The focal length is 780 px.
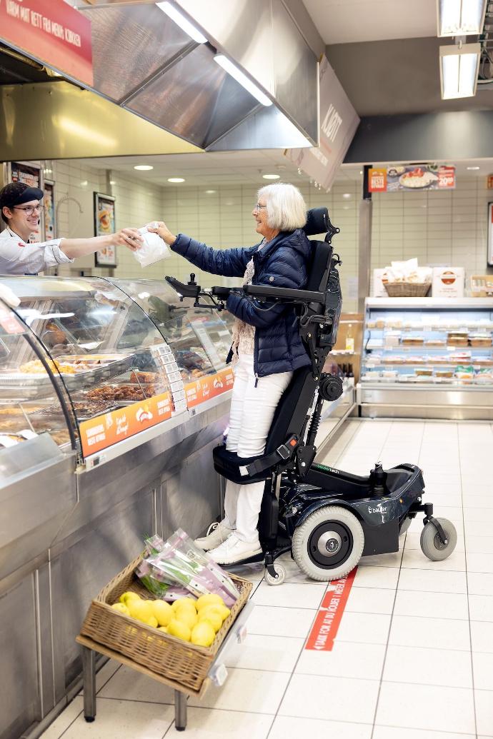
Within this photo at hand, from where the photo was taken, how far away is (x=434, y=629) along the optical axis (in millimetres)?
3309

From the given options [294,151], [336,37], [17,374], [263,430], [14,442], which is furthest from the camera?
[336,37]

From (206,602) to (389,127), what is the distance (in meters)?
6.21

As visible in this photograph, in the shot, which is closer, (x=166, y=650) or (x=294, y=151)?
(x=166, y=650)

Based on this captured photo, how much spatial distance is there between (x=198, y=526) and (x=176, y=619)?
168 cm

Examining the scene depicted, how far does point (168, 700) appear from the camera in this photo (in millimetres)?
2744

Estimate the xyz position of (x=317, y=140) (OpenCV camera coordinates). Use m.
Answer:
(0.50, -1.62, 5.54)

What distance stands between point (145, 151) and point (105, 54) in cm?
189

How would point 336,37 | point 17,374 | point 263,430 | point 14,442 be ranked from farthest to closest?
1. point 336,37
2. point 263,430
3. point 17,374
4. point 14,442

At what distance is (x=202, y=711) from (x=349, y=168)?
9.60 m

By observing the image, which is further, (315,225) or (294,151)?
(294,151)

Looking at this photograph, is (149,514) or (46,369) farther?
(149,514)

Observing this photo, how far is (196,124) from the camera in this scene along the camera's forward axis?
5.09m

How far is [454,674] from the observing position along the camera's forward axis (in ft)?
9.49

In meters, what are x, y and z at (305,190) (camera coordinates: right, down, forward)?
(0.96, -2.93, 12.81)

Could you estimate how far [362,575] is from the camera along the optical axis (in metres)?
3.97

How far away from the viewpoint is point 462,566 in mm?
4074

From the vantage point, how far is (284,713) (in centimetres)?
264

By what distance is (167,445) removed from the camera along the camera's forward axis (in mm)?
3451

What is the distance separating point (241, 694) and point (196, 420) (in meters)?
1.44

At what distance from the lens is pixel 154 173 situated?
11.2 meters

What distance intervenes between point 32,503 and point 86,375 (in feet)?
3.73

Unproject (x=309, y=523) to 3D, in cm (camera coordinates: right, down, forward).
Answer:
(30, 74, 376)
